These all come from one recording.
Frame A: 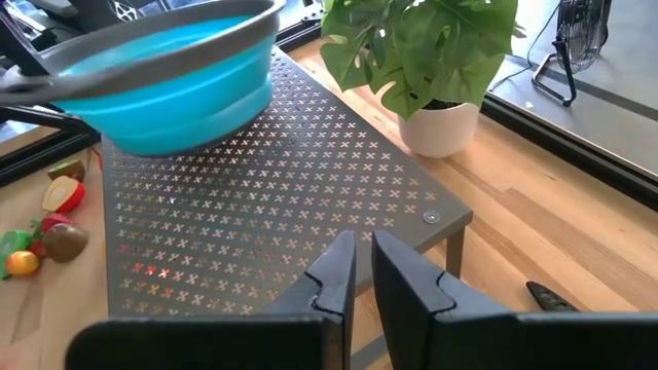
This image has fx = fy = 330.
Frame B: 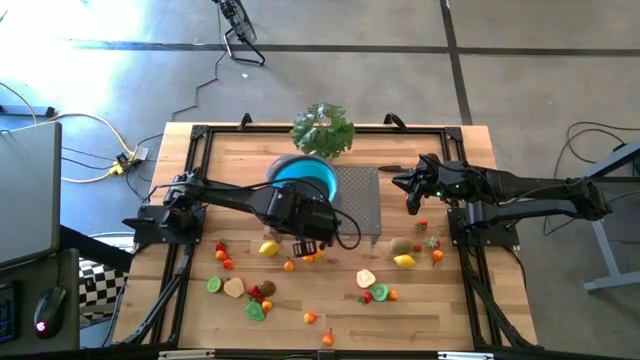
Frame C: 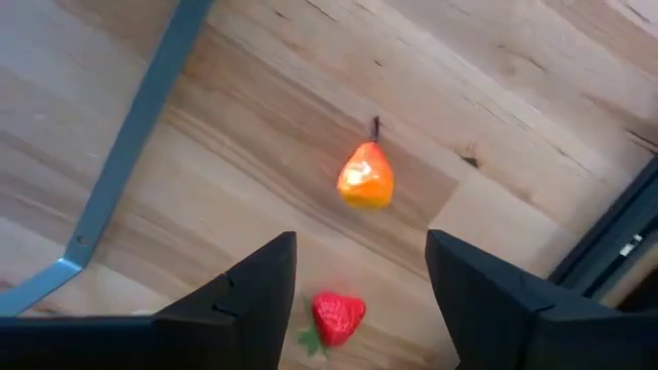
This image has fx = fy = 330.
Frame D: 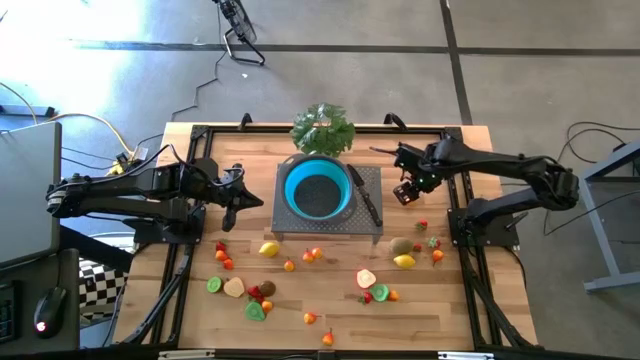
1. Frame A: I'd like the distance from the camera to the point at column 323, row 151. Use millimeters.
Roughly 258 millimeters from the viewpoint.
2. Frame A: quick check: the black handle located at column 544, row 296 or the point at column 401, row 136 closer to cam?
The black handle located at column 544, row 296 is closest.
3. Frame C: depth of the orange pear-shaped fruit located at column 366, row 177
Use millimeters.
I'd say 175 millimeters.
